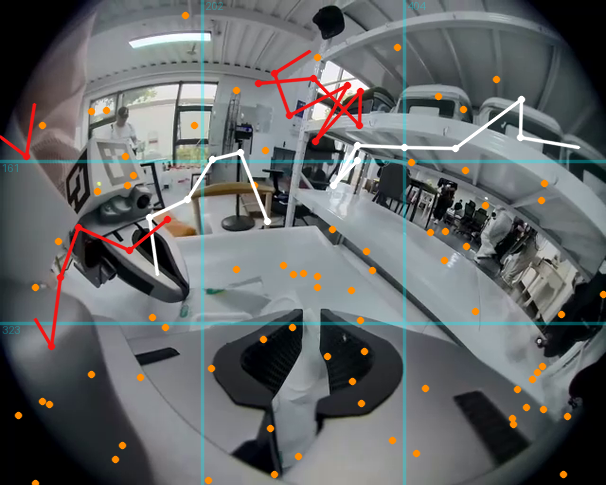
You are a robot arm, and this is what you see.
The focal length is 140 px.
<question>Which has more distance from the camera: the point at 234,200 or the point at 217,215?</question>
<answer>the point at 234,200</answer>
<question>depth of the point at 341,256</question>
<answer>approx. 0.33 meters</answer>
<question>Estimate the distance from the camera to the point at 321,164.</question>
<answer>approx. 1.35 meters</answer>
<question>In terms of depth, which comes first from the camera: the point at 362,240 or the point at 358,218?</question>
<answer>the point at 362,240</answer>
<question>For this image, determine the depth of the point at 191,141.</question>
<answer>approx. 2.37 meters</answer>
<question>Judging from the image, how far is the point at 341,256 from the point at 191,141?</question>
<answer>approx. 4.23 meters</answer>
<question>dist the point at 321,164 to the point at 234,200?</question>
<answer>approx. 1.69 meters</answer>
